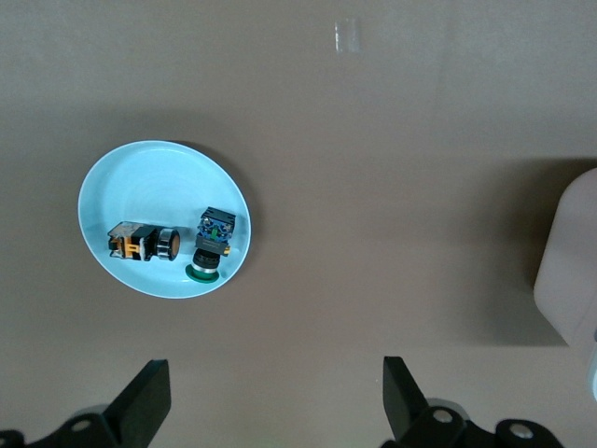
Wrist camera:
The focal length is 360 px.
To be level with the light blue plate located at (150, 182), the gripper must still advance 0.234 m.
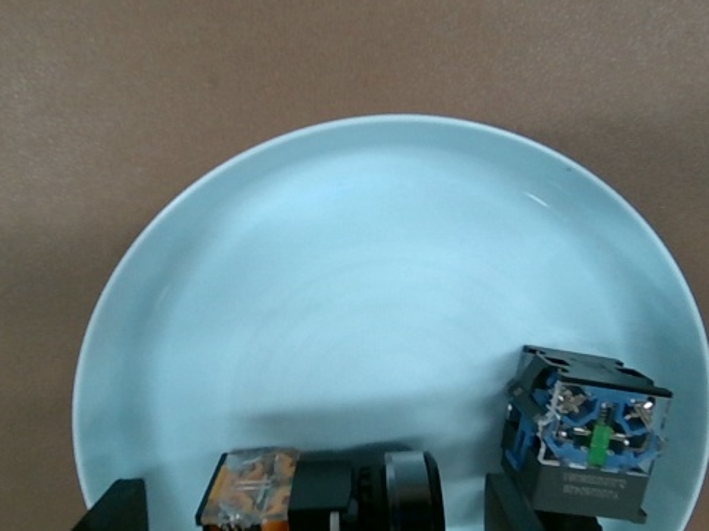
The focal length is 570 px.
To be level with the light blue plate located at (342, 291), the gripper must still advance 0.013 m.
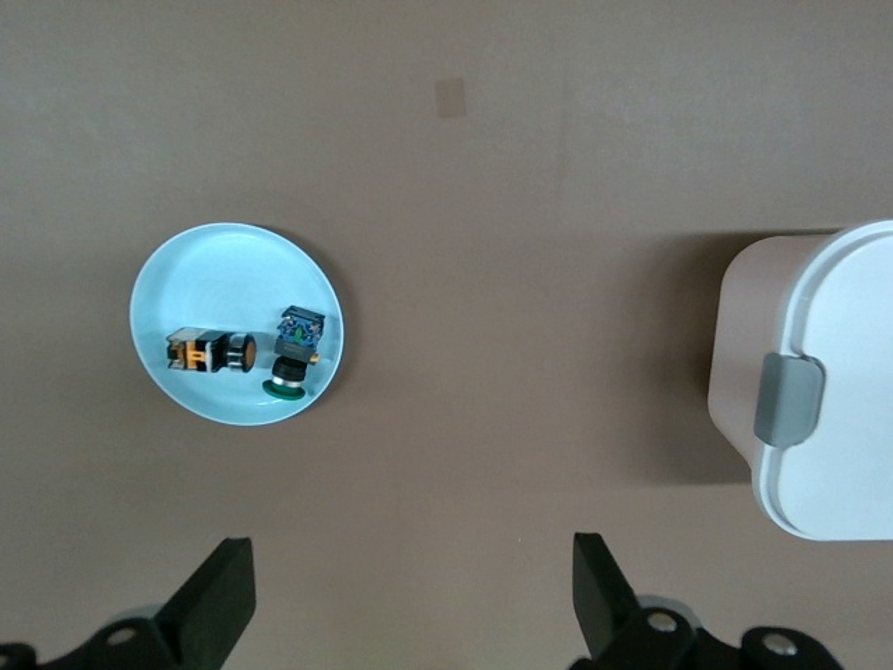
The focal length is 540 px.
To be level with the light blue plate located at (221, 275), the gripper must still advance 0.321 m.
